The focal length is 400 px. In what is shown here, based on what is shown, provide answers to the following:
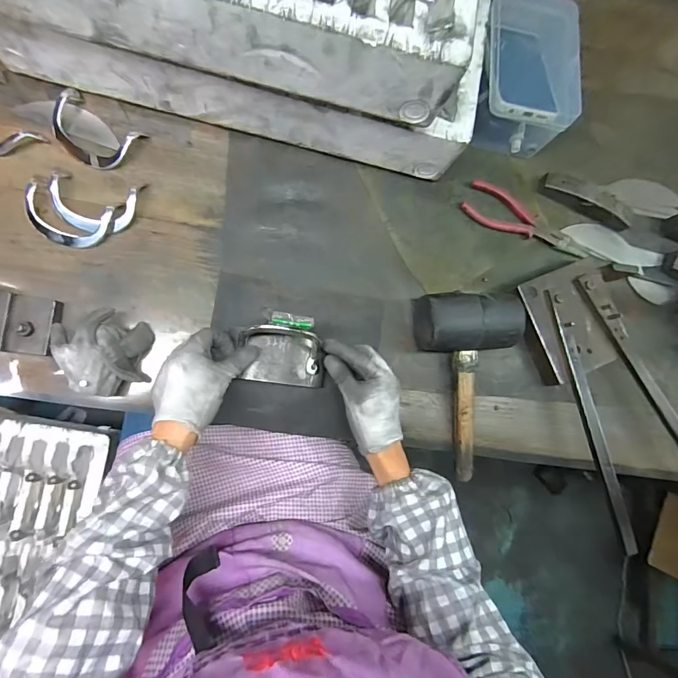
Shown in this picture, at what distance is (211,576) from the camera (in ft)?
1.334

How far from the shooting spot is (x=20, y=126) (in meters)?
0.448

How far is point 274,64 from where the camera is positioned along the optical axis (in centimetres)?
37.9

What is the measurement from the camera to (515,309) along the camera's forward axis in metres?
0.475

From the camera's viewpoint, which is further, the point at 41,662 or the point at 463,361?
the point at 463,361

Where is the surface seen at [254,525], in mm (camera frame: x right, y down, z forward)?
(-107, 234, 484)

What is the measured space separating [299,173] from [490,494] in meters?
1.285

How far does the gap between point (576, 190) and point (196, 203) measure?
1.673 ft

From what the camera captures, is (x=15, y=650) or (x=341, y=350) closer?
(x=15, y=650)

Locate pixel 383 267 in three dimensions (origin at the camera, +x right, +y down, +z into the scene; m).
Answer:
(0.056, -0.092, 0.524)

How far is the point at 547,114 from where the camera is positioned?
1.681 feet

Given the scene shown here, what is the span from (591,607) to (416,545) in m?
1.524

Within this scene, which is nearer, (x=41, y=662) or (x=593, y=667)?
(x=41, y=662)

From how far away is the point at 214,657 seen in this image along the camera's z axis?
0.885 ft

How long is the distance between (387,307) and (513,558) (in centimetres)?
130.4

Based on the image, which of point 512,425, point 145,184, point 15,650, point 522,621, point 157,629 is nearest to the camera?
point 15,650

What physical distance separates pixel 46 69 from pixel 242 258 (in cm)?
29.6

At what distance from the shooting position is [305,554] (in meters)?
0.447

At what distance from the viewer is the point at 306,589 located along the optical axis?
15.51 inches

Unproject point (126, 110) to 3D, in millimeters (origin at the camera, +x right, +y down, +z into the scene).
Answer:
(-262, -280, 482)

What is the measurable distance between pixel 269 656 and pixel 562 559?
4.979 ft

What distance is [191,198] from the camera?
488 millimetres

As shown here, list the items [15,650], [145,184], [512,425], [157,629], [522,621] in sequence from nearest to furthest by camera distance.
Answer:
1. [15,650]
2. [157,629]
3. [145,184]
4. [512,425]
5. [522,621]
